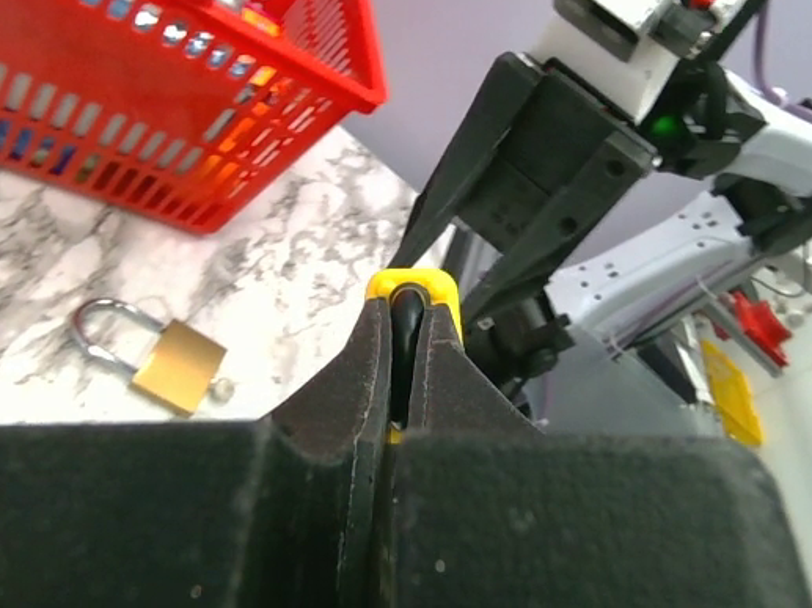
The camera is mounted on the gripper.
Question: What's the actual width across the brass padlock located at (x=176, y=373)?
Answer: about 0.058 m

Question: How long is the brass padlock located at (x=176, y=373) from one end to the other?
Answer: about 0.126 m

